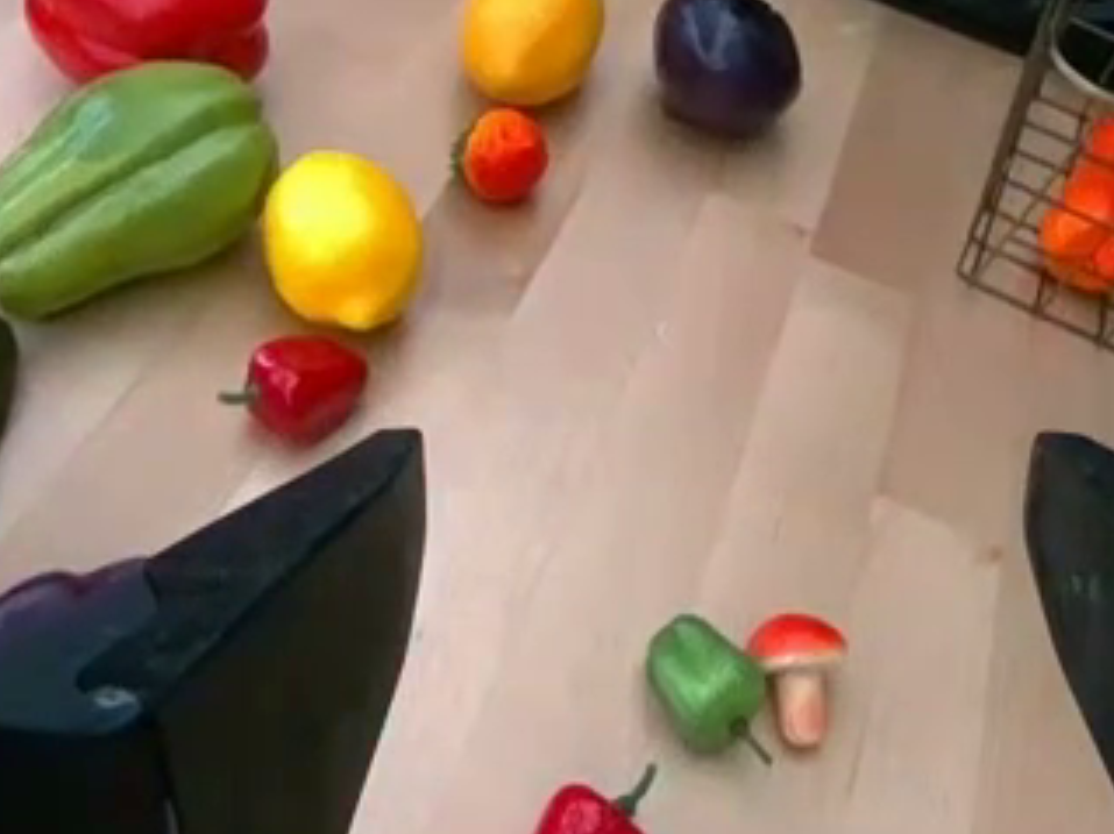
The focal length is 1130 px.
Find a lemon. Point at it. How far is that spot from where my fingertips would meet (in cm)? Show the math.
Where the fingertips would meet: at (733, 488), depth ~ 11.0 cm
Lemon: at (340, 235), depth ~ 35.7 cm
Forward = object depth - fingertip depth = 35.7 - 11.0 = 24.7 cm
Right of the fingertips ~ -10.1 cm
Down from the fingertips ~ -3.7 cm
Total distance = sqrt(forward**2 + right**2 + down**2) = sqrt(24.7**2 + (-10.1)**2 + (-3.7)**2) = 26.9 cm
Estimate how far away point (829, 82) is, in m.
0.55
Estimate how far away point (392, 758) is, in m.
0.30
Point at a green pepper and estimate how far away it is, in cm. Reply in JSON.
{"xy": [120, 176], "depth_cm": 35.0}
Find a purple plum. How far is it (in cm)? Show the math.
Location: (728, 54)
Edge pixels: (654, 59), (797, 59)
Apparent span = 797 - 654 = 143 px
True span ~ 6.0 cm
Depth = focal length * true span / apparent span = 1130 * 6.0 / 143 = 47.4 cm
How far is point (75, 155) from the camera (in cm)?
34.9
